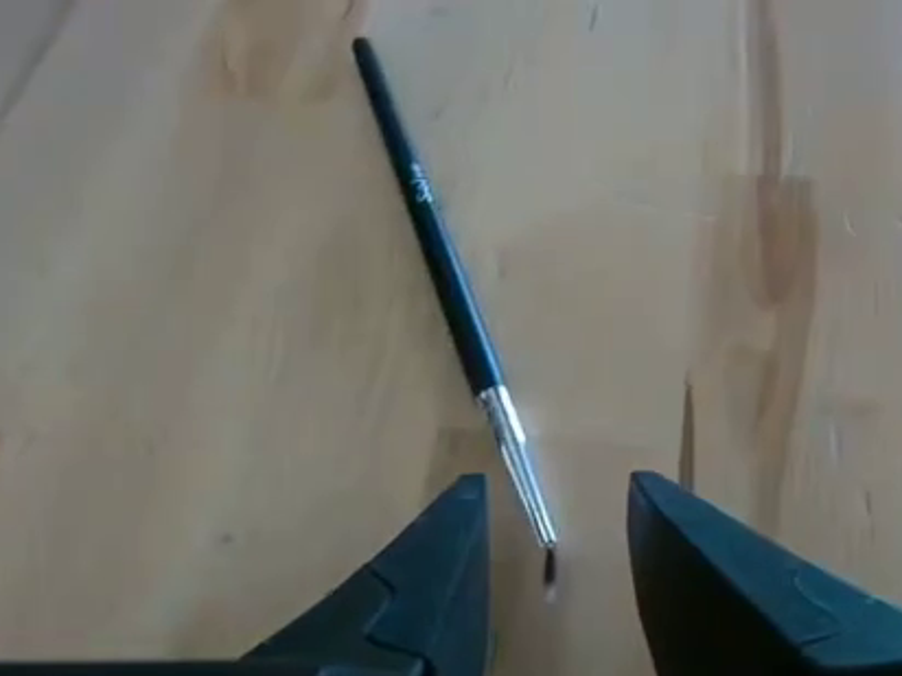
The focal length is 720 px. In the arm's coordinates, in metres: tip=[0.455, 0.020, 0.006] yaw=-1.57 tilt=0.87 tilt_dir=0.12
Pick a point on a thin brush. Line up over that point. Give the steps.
Thin brush: at (454, 307)
Where the gripper would land: (576, 535)
Gap right in the picture ~ -0.022 m
Gap up in the picture ~ 0.046 m
Picture right, in the arm's axes = (cos(yaw), sin(yaw)) = (cos(-1.57), sin(-1.57)) = (0.001, -1.000)
Picture up, in the arm's axes = (-sin(yaw), cos(yaw)) = (1.000, 0.001)
Move = gap right * picture right + gap up * picture up = -0.022 * (0.001, -1.000) + 0.046 * (1.000, 0.001) = (0.046, 0.022) m
Target = tip + move = (0.455, 0.020) + (0.046, 0.022) = (0.501, 0.042) m
Distance to move = sqrt(0.046**2 + 0.022**2) = 0.051 m
Lined up before the move (within 0.02 m)? 0.051 >= 0.02, so no
